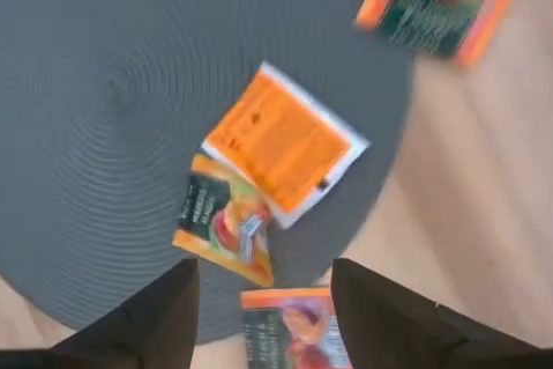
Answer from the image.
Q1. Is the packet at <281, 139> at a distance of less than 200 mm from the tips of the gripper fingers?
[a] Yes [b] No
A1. [a]

